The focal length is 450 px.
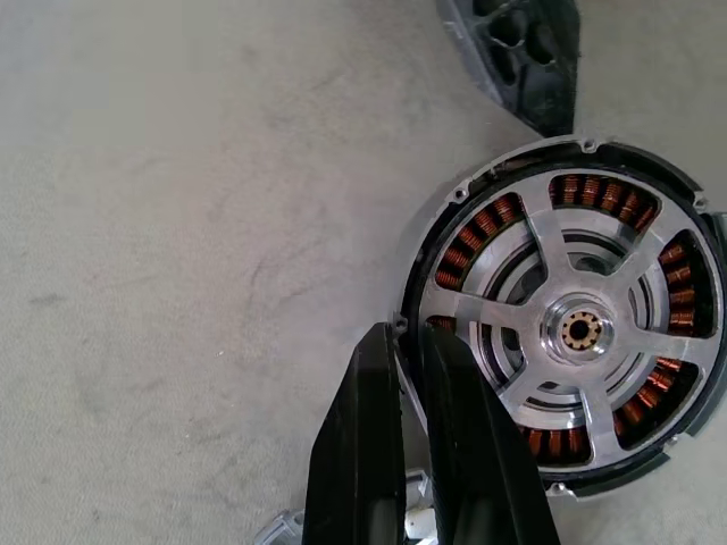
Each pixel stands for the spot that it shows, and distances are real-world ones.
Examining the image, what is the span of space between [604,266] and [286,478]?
108mm

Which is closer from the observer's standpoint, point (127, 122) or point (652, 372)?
point (652, 372)

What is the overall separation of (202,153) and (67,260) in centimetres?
5.1

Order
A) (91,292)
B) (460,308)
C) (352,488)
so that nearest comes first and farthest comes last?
(352,488) < (460,308) < (91,292)

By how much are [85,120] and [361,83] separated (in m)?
0.087

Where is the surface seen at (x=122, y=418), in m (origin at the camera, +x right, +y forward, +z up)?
(-0.070, 0.132, -0.044)

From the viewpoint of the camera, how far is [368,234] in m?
0.145

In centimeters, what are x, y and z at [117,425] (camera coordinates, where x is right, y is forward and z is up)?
(-7.1, 13.2, -4.6)

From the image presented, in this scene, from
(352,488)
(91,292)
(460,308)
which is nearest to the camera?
(352,488)

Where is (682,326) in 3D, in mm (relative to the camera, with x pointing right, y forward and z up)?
(77, 104, -13)

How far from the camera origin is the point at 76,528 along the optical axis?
0.128 m

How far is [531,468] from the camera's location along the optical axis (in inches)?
2.54

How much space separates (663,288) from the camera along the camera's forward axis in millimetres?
104

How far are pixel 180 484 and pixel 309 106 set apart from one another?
125mm

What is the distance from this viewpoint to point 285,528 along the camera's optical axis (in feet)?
0.433

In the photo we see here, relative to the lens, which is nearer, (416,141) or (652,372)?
(652,372)

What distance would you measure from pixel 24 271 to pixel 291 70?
0.332 feet

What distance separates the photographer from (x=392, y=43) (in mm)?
152

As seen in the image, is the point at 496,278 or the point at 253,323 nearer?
the point at 496,278

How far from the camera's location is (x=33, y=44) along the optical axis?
5.18 inches

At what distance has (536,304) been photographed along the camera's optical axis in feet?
0.327

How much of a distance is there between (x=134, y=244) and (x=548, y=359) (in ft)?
0.385

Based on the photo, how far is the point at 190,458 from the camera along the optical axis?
0.134m
